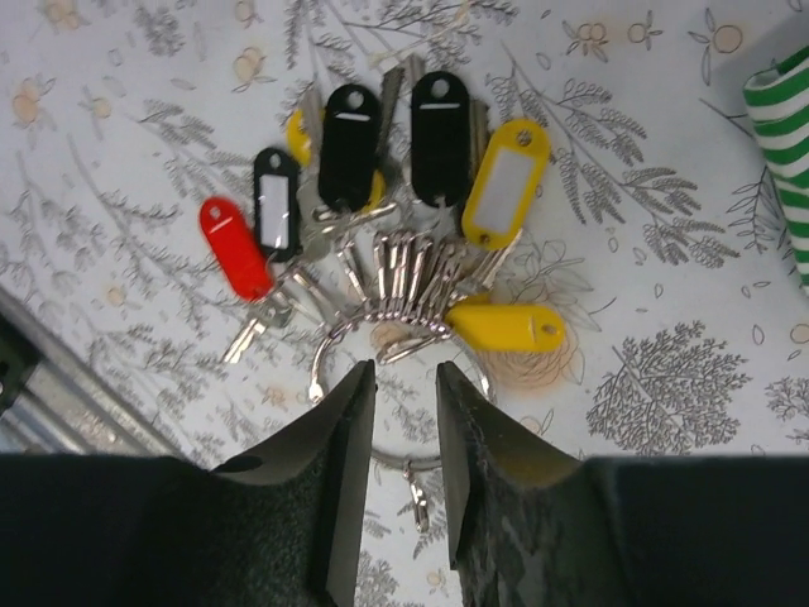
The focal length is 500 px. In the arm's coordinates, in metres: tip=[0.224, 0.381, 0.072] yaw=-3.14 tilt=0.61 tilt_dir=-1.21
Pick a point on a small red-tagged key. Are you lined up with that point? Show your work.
Small red-tagged key: pixel (229, 234)
Where the gripper would land, going straight down: (442, 311)
Gap right in the image ≈ -0.096 m
Gap up in the image ≈ 0.028 m
Image right, in the arm's axes = (cos(yaw), sin(yaw)) = (cos(-3.14), sin(-3.14)) = (-1.000, -0.002)
Image up, in the arm's axes = (-sin(yaw), cos(yaw)) = (0.002, -1.000)
Move = gap right × image right + gap up × image up = -0.096 × (-1.000, -0.002) + 0.028 × (0.002, -1.000) = (0.096, -0.028) m
Target = tip + move = (0.224, 0.381) + (0.096, -0.028) = (0.320, 0.353) m
Distance to move = √(0.096² + (-0.028)²) = 0.100 m
Lined up (within 0.02 m)? 0.100 ≥ 0.02, so no
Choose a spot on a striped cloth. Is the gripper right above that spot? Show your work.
Striped cloth: pixel (776, 91)
Where the gripper would land, going straight down: (442, 311)
Gap right in the image ≈ 0.092 m
Gap up in the image ≈ 0.078 m
Image right, in the arm's axes = (cos(yaw), sin(yaw)) = (cos(-3.14), sin(-3.14)) = (-1.000, -0.002)
Image up, in the arm's axes = (-sin(yaw), cos(yaw)) = (0.002, -1.000)
Move = gap right × image right + gap up × image up = 0.092 × (-1.000, -0.002) + 0.078 × (0.002, -1.000) = (-0.092, -0.078) m
Target = tip + move = (0.224, 0.381) + (-0.092, -0.078) = (0.132, 0.303) m
Distance to move = √((-0.092)² + (-0.078)²) = 0.121 m
Lined up (within 0.02 m)? 0.121 ≥ 0.02, so no
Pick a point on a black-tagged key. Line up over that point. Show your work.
Black-tagged key: pixel (352, 108)
Where the gripper would land, going straight down: (442, 311)
Gap right in the image ≈ -0.037 m
Gap up in the image ≈ 0.079 m
Image right, in the arm's axes = (cos(yaw), sin(yaw)) = (cos(-3.14), sin(-3.14)) = (-1.000, -0.002)
Image up, in the arm's axes = (-sin(yaw), cos(yaw)) = (0.002, -1.000)
Move = gap right × image right + gap up × image up = -0.037 × (-1.000, -0.002) + 0.079 × (0.002, -1.000) = (0.037, -0.079) m
Target = tip + move = (0.224, 0.381) + (0.037, -0.079) = (0.261, 0.302) m
Distance to move = √(0.037² + (-0.079)²) = 0.087 m
Lined up before the move (within 0.02 m)? 0.087 ≥ 0.02, so no
